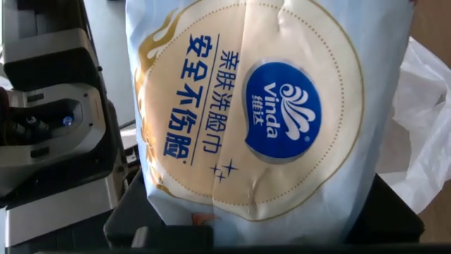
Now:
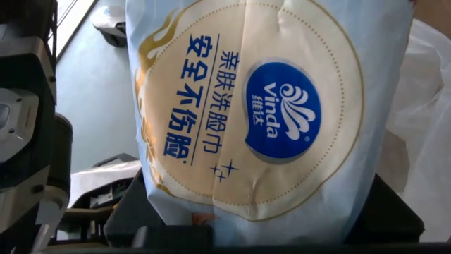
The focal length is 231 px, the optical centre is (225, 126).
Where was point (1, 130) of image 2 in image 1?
[82, 125]
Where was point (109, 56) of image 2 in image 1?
[102, 12]
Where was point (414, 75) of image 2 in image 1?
[422, 86]
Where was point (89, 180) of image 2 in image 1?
hidden
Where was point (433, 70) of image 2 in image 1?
[436, 87]
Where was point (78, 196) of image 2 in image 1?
hidden
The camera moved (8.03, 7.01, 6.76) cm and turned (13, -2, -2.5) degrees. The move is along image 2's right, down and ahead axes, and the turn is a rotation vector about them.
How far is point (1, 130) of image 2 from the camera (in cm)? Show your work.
In image 1: (82, 125)
Lens distortion: small
Corrected for the turn = (82, 125) rotated by (-13, 2, 2.5) degrees = (89, 172)
Parallax in x = 89 - 1 = 88 px
Pixels from centre = 89 - 225 = -136 px
Depth = (focal length × move right - pixels from centre × move ahead) / parallax = (231 × 8.03 - (-136) × 6.76) / 88 = (1854.93 - (-919.36)) / 88 = 2774.29 / 88 = 31.5 cm
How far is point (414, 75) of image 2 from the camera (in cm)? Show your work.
In image 1: (422, 86)
Lens distortion: small
Corrected for the turn = (422, 86) rotated by (-13, 2, 2.5) degrees = (435, 147)
Parallax in y = 147 - 75 = 72 px
Pixels from centre = 147 - 126 = 21 px
Depth = (focal length × move down - pixels from centre × move ahead) / parallax = (231 × 7.01 - 21 × 6.76) / 72 = (1619.31 - 141.96) / 72 = 1477.35 / 72 = 20.5 cm
